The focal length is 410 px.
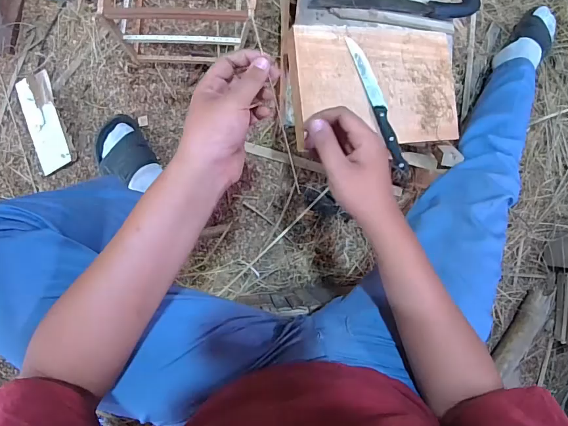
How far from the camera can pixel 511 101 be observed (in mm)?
722

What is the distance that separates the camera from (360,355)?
0.455 m

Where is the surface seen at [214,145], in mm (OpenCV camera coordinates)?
(-62, -60, 352)

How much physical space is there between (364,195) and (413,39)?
1.193 feet

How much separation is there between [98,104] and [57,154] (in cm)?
13.7

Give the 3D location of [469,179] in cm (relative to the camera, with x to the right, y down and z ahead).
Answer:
(30.0, -4.9, 60.5)

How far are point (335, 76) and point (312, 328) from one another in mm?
361

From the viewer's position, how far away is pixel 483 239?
559 millimetres

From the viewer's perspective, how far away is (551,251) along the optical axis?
2.927 ft

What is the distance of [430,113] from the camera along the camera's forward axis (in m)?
0.625

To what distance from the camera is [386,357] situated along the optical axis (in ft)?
1.503

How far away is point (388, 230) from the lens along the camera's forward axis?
406 millimetres

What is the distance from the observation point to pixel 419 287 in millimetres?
403

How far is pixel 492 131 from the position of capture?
2.209ft

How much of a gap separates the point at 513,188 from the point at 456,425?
0.431 metres

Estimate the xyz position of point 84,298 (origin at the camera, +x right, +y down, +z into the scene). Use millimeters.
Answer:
(-163, 73, 298)

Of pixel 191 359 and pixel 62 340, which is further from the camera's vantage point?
pixel 191 359

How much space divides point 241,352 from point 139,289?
0.161 m

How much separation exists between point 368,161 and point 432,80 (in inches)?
12.45

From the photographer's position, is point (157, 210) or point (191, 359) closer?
point (157, 210)
